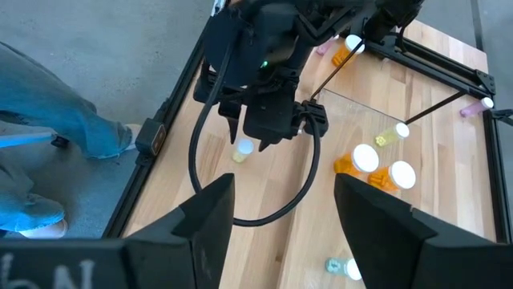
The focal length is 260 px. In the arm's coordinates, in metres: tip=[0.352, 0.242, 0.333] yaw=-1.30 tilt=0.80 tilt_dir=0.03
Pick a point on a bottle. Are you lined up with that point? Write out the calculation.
Bottle: pixel (243, 148)
Going straight down, the gripper lands at: (211, 237)
Offset right in the image ≈ 0.035 m
Offset up in the image ≈ 0.130 m
Image right, in the arm's axes = (cos(yaw), sin(yaw)) = (cos(-1.30), sin(-1.30)) = (0.267, -0.964)
Image up, in the arm's axes = (-sin(yaw), cos(yaw)) = (0.964, 0.267)
Move = offset right · image right + offset up · image up = 0.035 · (0.267, -0.964) + 0.130 · (0.964, 0.267) = (0.135, 0.001) m
New position = tip + move = (0.352, 0.242) + (0.135, 0.001) = (0.487, 0.243) m
Length of the move = √(0.135² + 0.001²) = 0.135 m
Lined up (within 0.02 m)? 0.135 ≥ 0.02, so no
